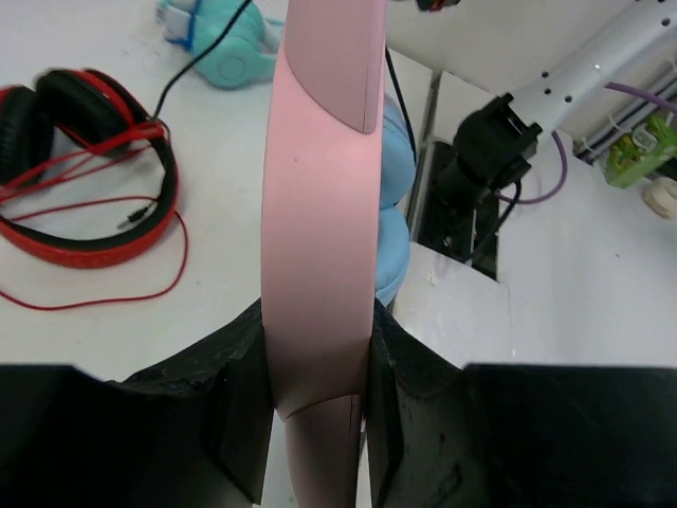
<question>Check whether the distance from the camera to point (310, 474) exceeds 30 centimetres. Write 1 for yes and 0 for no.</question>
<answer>0</answer>
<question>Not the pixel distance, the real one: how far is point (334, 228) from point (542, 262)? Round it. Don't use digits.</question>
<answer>Fifty-five centimetres</answer>
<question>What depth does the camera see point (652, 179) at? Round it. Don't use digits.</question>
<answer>Seventy-eight centimetres</answer>
